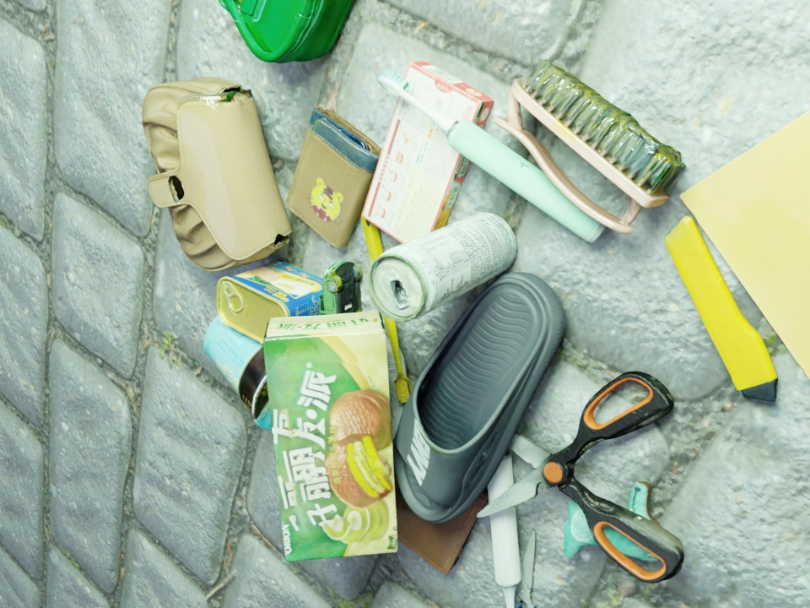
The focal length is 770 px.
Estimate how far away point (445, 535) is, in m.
0.81
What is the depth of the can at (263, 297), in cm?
82.6
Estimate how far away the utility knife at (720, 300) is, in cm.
58.4
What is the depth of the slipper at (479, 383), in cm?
70.1
